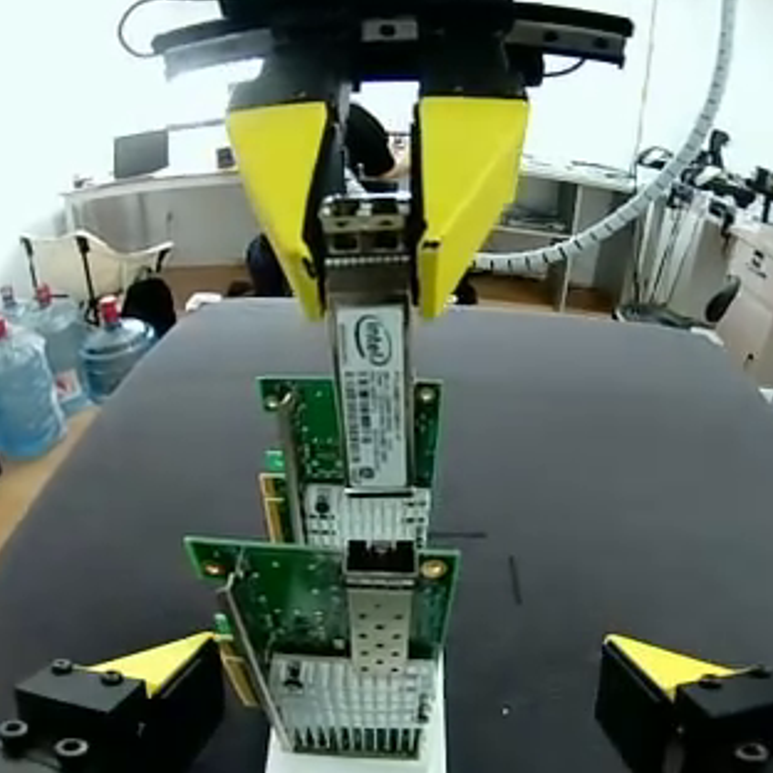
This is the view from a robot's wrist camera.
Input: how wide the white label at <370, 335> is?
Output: 1.5 centimeters
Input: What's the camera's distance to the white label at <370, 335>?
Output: 11.0 centimeters
